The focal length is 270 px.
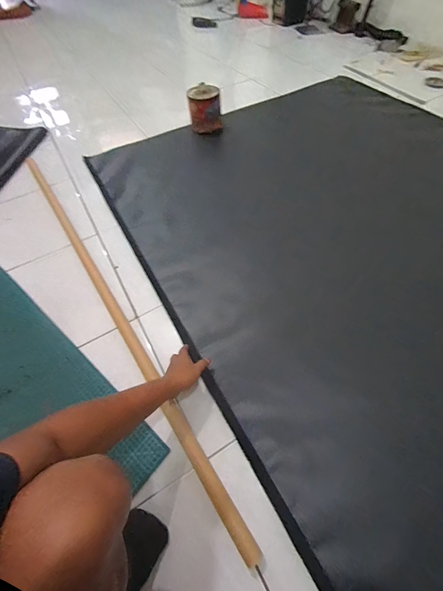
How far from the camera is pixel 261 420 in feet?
1.946

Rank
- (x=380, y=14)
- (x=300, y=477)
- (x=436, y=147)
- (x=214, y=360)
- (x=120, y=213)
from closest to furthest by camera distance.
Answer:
(x=300, y=477), (x=214, y=360), (x=120, y=213), (x=436, y=147), (x=380, y=14)

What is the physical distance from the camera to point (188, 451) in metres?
0.567

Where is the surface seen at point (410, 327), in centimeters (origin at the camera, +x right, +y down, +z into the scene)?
(93.9, 15.8, 132.6)

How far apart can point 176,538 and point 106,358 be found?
41.4cm

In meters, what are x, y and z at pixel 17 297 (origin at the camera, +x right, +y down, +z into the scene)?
(-0.643, 0.006, 0.845)

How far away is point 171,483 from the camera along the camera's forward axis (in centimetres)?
54.0

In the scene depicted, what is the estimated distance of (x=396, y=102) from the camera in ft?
4.380

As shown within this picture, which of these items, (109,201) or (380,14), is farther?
(380,14)

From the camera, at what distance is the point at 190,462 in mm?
557

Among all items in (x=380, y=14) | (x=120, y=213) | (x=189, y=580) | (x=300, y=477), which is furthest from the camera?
(x=380, y=14)

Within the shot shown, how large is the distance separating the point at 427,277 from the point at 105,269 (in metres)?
1.477

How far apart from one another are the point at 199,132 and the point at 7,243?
3.090ft

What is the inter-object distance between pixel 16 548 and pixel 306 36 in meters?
2.969

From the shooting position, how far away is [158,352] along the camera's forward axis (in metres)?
0.673

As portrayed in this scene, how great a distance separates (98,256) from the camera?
35.42 inches

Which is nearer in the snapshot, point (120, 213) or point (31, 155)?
point (120, 213)

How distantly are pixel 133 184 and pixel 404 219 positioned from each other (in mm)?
1351

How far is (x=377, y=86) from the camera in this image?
1410 mm

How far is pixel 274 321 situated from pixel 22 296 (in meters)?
0.789

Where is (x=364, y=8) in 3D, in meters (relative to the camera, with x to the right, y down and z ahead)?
(0.981, -1.975, 1.836)

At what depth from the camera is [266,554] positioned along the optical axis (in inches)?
18.55

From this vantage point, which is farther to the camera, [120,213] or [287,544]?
[120,213]
